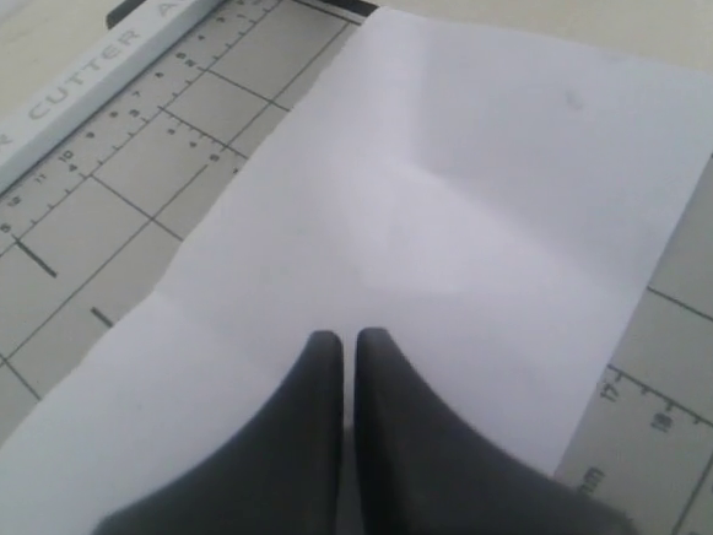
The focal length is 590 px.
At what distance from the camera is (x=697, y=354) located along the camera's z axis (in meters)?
0.124

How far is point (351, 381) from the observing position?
0.095m

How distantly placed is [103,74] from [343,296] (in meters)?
0.116

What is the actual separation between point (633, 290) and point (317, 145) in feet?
0.292

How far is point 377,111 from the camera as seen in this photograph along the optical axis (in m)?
0.169

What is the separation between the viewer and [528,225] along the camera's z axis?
14.2 centimetres

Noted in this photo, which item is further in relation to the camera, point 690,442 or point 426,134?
point 426,134

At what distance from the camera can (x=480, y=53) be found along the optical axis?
6.73 inches

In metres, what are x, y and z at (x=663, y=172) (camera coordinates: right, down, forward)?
(0.073, -0.023, 0.143)

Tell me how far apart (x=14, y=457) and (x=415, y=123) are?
0.129m

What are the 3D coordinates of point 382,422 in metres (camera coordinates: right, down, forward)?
(0.003, 0.021, 0.082)

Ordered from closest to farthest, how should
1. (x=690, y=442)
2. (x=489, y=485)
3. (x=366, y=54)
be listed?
(x=489, y=485) → (x=690, y=442) → (x=366, y=54)

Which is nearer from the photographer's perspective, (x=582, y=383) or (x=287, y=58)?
(x=582, y=383)

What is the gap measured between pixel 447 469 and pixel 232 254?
0.322 feet

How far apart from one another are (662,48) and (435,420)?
0.191 m

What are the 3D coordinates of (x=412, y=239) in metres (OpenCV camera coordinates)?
(0.014, -0.007, 0.146)

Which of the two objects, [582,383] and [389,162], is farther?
[389,162]

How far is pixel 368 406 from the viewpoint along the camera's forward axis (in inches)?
3.47

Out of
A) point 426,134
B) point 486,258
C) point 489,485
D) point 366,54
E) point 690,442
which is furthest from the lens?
point 366,54

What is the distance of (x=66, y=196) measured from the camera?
0.576 ft

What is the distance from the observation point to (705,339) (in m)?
0.126

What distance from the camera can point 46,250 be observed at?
16.7 centimetres

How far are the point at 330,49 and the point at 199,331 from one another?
10.1 cm
